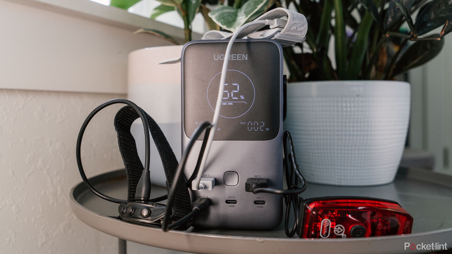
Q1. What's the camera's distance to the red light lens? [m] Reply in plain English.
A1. Its depth is about 0.287 m.

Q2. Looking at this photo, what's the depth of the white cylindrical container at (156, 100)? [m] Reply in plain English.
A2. Approximately 0.482 m.

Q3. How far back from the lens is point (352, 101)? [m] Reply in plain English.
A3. Looks like 0.461 m.

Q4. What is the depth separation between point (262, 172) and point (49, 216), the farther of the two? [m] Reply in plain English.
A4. 0.189 m, approximately.

